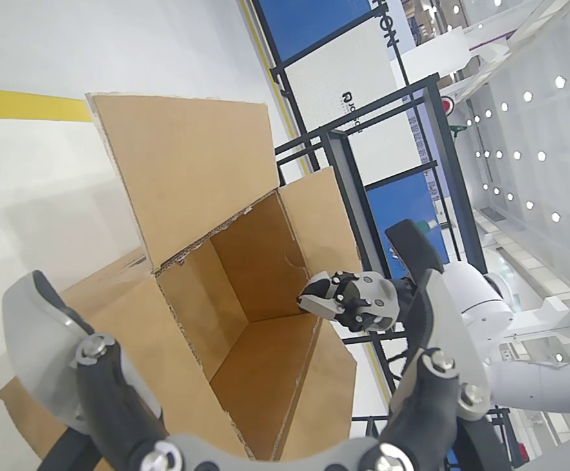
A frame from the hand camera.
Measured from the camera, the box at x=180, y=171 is twenty-five centimetres away.
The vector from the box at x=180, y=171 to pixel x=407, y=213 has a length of three hundred one centimetres.
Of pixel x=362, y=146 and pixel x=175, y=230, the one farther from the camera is pixel x=362, y=146.
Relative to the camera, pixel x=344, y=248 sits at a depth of fifty-three centimetres.
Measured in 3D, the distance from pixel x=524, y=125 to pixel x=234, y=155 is six hundred thirty-two centimetres.
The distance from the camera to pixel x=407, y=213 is two hundred ninety-nine centimetres.
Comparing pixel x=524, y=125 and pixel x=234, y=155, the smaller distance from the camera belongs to pixel x=234, y=155.
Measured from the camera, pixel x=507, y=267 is five hundred fifty-three centimetres away.
